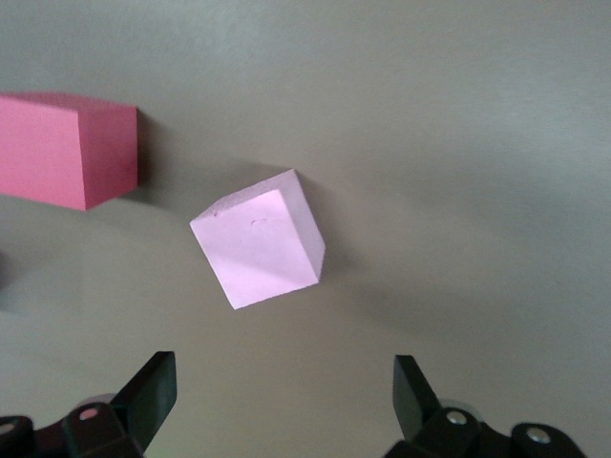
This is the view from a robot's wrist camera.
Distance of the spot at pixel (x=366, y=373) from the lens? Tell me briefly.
I'd say 0.320 m.
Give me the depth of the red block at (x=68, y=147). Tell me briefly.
0.211 m or so.
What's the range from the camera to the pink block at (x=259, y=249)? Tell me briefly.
Roughly 0.222 m from the viewpoint.
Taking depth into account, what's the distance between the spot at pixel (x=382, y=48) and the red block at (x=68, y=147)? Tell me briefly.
That's roughly 0.196 m.
